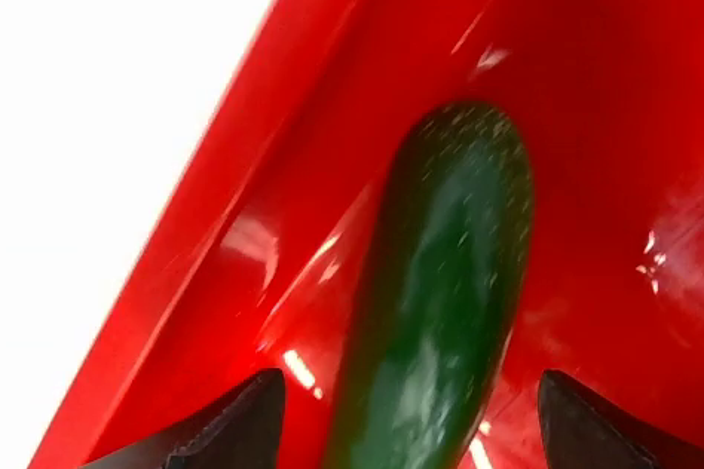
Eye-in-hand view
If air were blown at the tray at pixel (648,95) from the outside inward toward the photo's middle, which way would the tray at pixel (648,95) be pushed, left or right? Left.
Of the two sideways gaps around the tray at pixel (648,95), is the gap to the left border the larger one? Yes.
